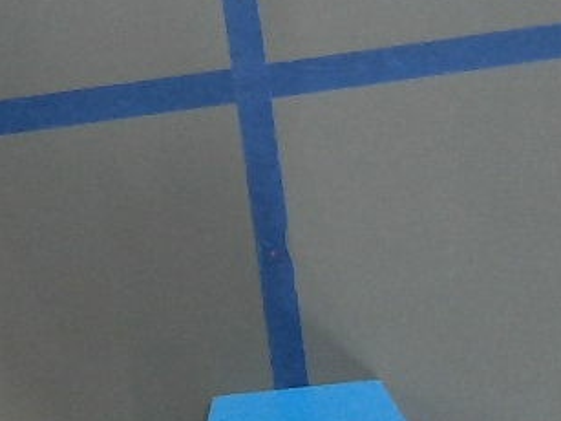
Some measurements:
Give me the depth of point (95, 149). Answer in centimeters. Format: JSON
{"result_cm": 23.9}
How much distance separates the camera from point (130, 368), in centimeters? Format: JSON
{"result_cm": 24.3}
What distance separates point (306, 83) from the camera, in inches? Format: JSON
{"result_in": 9.4}
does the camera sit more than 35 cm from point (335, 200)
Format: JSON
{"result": false}
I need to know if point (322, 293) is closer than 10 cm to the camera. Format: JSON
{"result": false}
